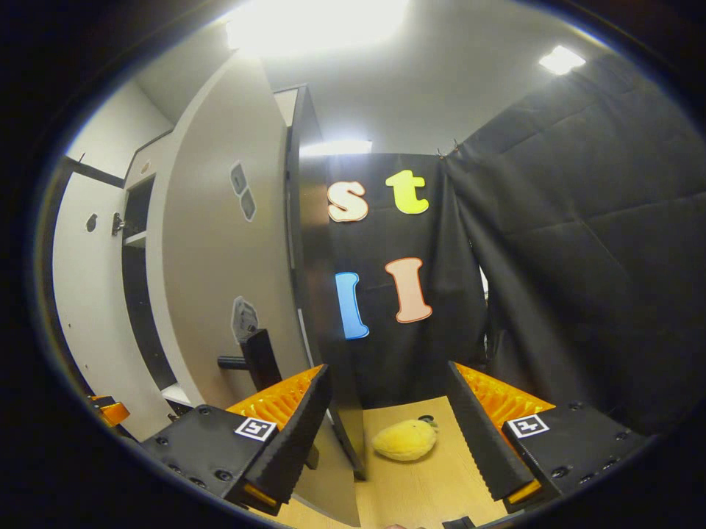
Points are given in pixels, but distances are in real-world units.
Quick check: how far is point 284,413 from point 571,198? Around 75.4 cm.
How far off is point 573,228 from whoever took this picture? Maybe 40.9 cm.
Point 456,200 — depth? 98.3 cm, roughly.
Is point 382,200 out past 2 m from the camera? nope
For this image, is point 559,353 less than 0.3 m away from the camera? nope
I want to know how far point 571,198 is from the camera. 40.5 cm from the camera.
